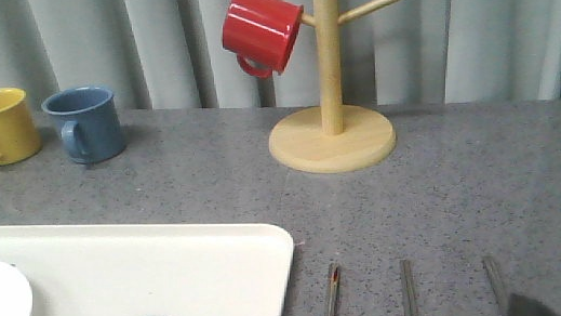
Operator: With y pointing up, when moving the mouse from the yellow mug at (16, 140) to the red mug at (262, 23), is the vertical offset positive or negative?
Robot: Positive.
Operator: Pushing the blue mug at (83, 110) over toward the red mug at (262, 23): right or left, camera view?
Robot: Right.
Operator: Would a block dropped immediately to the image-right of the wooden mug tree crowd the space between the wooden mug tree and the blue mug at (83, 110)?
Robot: No.
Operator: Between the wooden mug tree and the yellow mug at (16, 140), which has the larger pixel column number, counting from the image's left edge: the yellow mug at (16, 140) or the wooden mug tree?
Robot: The wooden mug tree.
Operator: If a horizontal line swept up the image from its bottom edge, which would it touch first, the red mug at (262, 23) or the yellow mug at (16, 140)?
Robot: The yellow mug.
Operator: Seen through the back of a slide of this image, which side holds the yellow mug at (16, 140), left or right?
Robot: Right.
